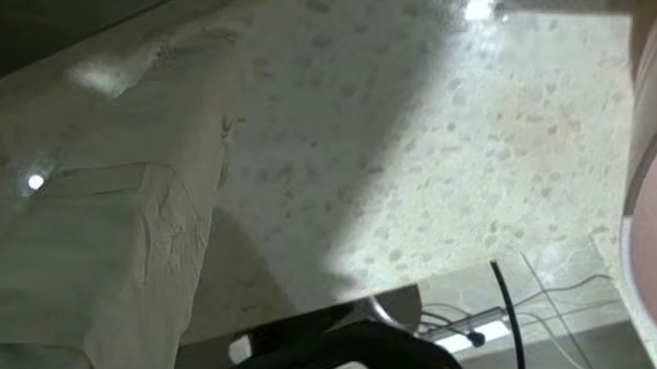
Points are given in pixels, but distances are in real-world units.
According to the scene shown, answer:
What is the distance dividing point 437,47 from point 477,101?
0.017m

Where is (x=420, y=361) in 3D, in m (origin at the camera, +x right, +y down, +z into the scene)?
(0.042, 0.078, 0.332)

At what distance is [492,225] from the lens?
0.195 metres

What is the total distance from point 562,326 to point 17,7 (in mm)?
1445

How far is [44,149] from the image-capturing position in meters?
0.197

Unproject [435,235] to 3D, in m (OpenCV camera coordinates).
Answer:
(0.029, 0.014, 0.200)

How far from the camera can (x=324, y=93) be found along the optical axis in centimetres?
17.1

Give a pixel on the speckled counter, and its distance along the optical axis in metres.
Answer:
(443, 102), 0.167 metres

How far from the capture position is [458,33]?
0.154m

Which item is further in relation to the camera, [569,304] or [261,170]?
[569,304]

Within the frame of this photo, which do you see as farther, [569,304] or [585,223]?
[569,304]

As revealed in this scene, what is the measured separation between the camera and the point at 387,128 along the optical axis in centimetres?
17.5

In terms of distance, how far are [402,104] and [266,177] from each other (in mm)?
43

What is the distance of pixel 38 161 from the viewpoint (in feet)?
0.657

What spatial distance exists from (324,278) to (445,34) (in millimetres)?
91

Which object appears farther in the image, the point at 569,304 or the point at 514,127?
the point at 569,304

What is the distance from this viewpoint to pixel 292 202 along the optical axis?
0.198m

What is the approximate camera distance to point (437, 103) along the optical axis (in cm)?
16.8
